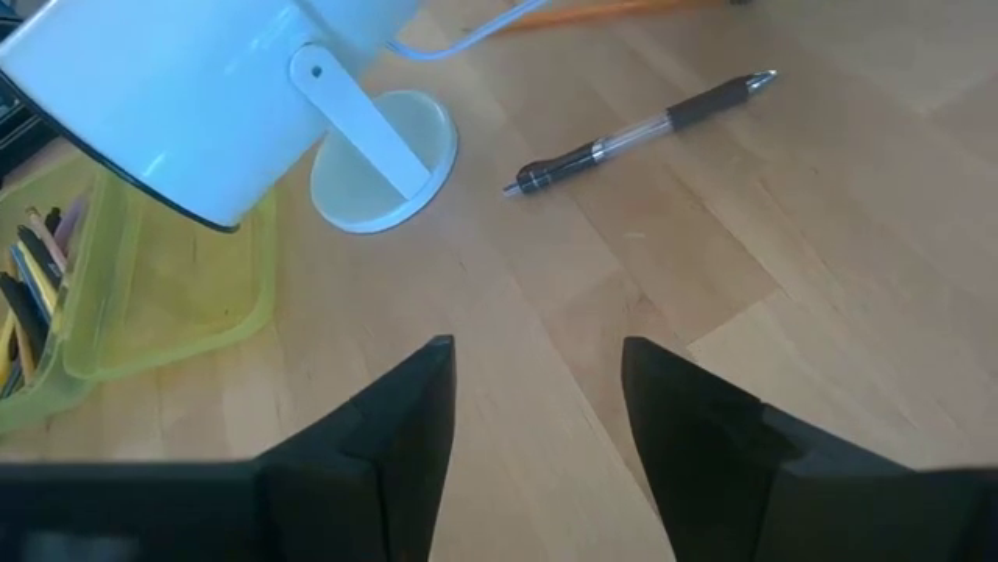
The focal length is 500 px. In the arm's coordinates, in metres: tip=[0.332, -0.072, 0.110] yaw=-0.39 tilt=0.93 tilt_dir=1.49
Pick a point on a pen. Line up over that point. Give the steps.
Pen: pixel (647, 128)
Spot straight below the gripper: (633, 453)
Error right in the image ≈ 0.029 m
Error up in the image ≈ 0.159 m
Image right, in the arm's axes = (cos(yaw), sin(yaw)) = (cos(-0.39), sin(-0.39)) = (0.925, -0.380)
Image up, in the arm's axes = (-sin(yaw), cos(yaw)) = (0.380, 0.925)
Move = error right * image right + error up * image up = 0.029 * (0.925, -0.380) + 0.159 * (0.380, 0.925) = (0.087, 0.136) m
Target = tip + move = (0.332, -0.072) + (0.087, 0.136) = (0.419, 0.064) m
Distance to move = sqrt(0.087^2 + 0.136^2) = 0.161 m
Lined up already (within 0.02 m)? 0.161 >= 0.02, so no
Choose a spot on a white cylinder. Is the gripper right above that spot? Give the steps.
White cylinder: pixel (186, 94)
Spot straight below the gripper: (633, 453)
Error right in the image ≈ -0.132 m
Error up in the image ≈ 0.118 m
Image right, in the arm's axes = (cos(yaw), sin(yaw)) = (cos(-0.39), sin(-0.39)) = (0.925, -0.380)
Image up, in the arm's axes = (-sin(yaw), cos(yaw)) = (0.380, 0.925)
Move = error right * image right + error up * image up = -0.132 * (0.925, -0.380) + 0.118 * (0.380, 0.925) = (-0.077, 0.159) m
Target = tip + move = (0.332, -0.072) + (-0.077, 0.159) = (0.255, 0.087) m
Distance to move = sqrt((-0.077)^2 + 0.159^2) = 0.177 m
Lined up (within 0.02 m)? 0.177 >= 0.02, so no
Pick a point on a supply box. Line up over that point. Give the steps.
Supply box: pixel (141, 297)
Spot straight below the gripper: (633, 453)
Error right in the image ≈ -0.338 m
Error up in the image ≈ 0.129 m
Image right, in the arm's axes = (cos(yaw), sin(yaw)) = (cos(-0.39), sin(-0.39)) = (0.925, -0.380)
Image up, in the arm's axes = (-sin(yaw), cos(yaw)) = (0.380, 0.925)
Move = error right * image right + error up * image up = -0.338 * (0.925, -0.380) + 0.129 * (0.380, 0.925) = (-0.264, 0.248) m
Target = tip + move = (0.332, -0.072) + (-0.264, 0.248) = (0.068, 0.176) m
Distance to move = sqrt((-0.264)^2 + 0.248^2) = 0.362 m
Lined up already (within 0.02 m)? 0.362 >= 0.02, so no
